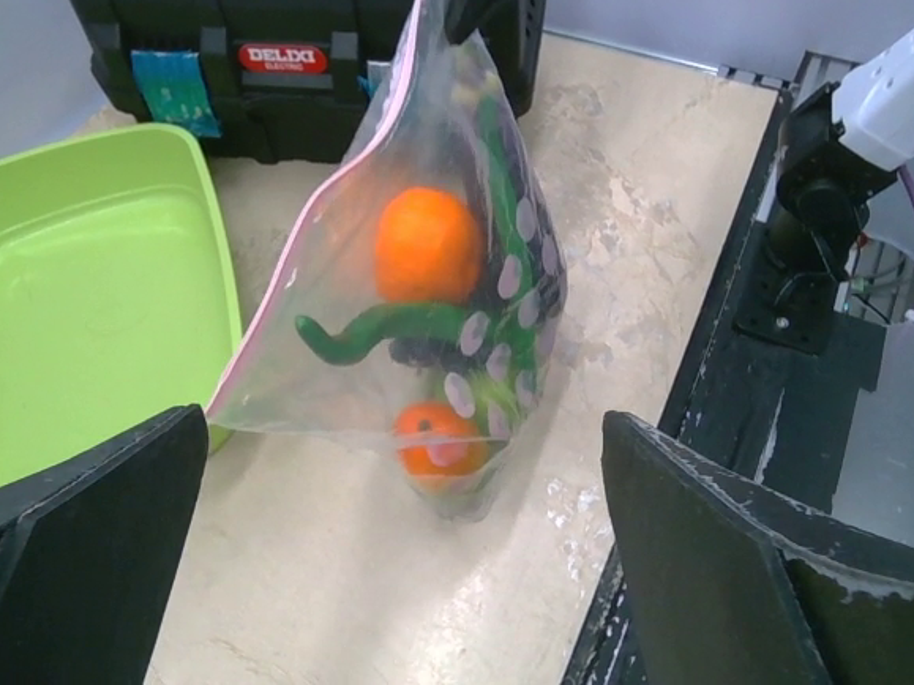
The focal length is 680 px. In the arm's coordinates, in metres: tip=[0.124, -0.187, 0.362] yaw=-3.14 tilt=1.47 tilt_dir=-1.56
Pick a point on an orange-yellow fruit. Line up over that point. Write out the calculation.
Orange-yellow fruit: pixel (428, 234)
Where the gripper would land: (469, 671)
Gap right in the image ≈ -0.005 m
Gap up in the image ≈ 0.147 m
Image right, in the arm's axes = (cos(yaw), sin(yaw)) = (cos(-3.14), sin(-3.14)) = (-1.000, -0.002)
Image up, in the arm's axes = (-sin(yaw), cos(yaw)) = (0.002, -1.000)
Move = gap right · image right + gap up · image up = -0.005 · (-1.000, -0.002) + 0.147 · (0.002, -1.000) = (0.005, -0.147) m
New position = tip + move = (0.124, -0.187) + (0.005, -0.147) = (0.129, -0.334) m
Distance to move = √(0.005² + (-0.147)²) = 0.147 m
Lined up before moving (within 0.02 m)? 0.147 ≥ 0.02, so no
